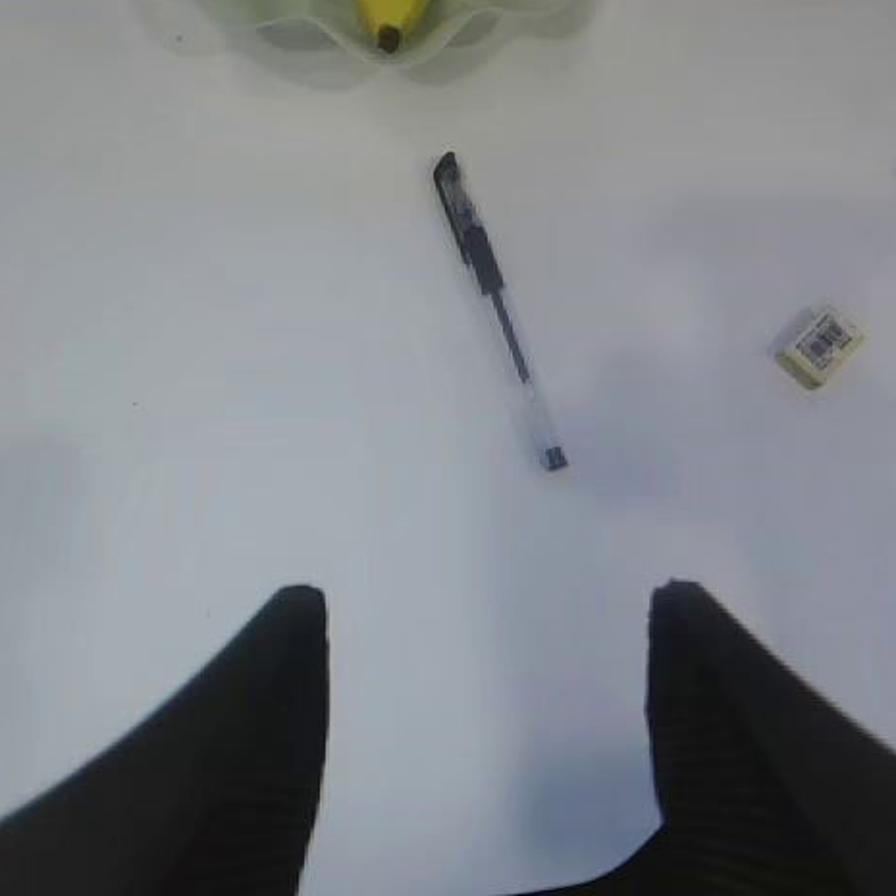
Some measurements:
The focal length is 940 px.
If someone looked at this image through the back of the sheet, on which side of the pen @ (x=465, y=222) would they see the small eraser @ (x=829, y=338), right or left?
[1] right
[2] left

2

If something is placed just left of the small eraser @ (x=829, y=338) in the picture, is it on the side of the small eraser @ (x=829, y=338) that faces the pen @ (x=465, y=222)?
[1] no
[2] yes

2

